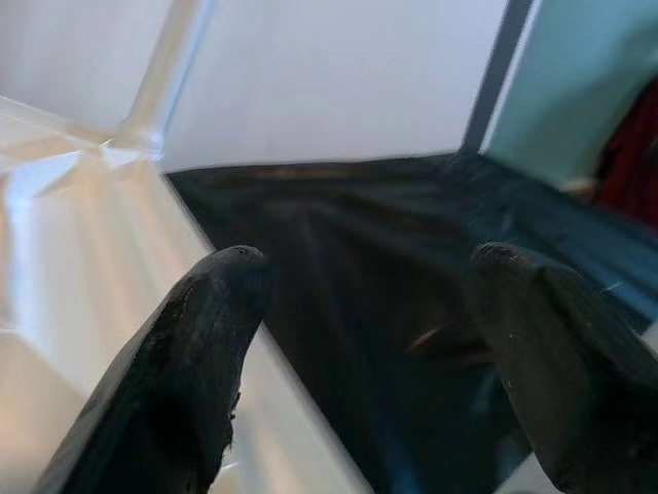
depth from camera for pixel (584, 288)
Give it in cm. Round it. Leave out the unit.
7
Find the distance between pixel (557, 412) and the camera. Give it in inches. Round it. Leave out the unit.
3
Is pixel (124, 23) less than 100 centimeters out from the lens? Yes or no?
Yes
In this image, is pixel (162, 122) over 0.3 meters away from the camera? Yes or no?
Yes
